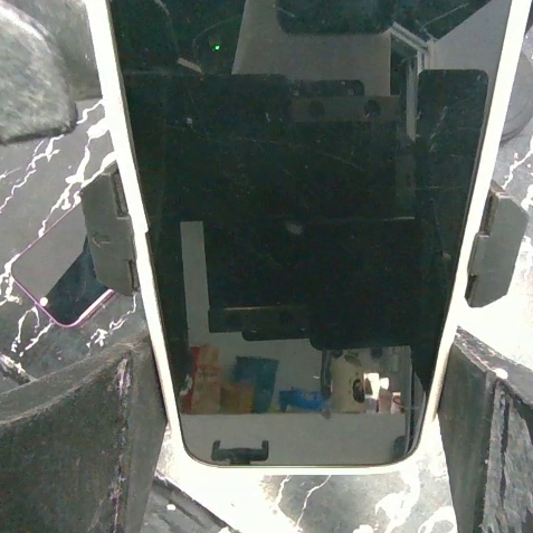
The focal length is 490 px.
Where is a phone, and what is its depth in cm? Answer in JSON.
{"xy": [51, 270], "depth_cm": 37.2}
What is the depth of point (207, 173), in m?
0.095
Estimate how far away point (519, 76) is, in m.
0.432
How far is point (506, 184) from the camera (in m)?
0.428
